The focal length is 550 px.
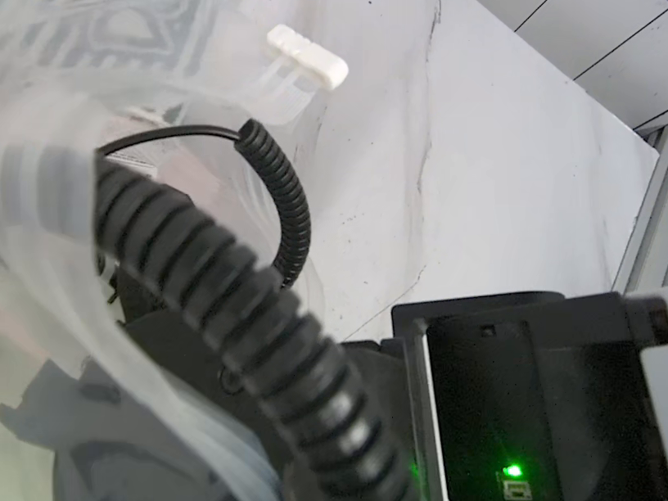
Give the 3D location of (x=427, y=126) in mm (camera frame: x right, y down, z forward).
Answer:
(77, -101, 477)

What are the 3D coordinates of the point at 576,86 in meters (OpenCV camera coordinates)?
(0.230, -0.153, 0.559)

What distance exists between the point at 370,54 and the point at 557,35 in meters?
0.222

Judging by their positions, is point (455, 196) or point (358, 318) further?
point (455, 196)

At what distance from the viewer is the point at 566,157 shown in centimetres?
53.0

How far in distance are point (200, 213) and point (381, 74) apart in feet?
1.402

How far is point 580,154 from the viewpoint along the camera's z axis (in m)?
0.537

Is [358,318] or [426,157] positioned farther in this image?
[426,157]

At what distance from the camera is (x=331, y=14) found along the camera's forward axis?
0.467 metres

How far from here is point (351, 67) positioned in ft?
1.514

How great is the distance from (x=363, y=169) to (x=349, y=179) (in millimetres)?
16

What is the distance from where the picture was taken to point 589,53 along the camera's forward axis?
0.572 metres

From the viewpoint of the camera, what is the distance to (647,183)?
1.843 ft

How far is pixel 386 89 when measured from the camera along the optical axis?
469 mm

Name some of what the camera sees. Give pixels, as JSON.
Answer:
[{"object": "white slider clip", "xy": [310, 60]}]

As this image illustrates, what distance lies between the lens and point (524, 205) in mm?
497

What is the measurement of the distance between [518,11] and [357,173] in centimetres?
27.8
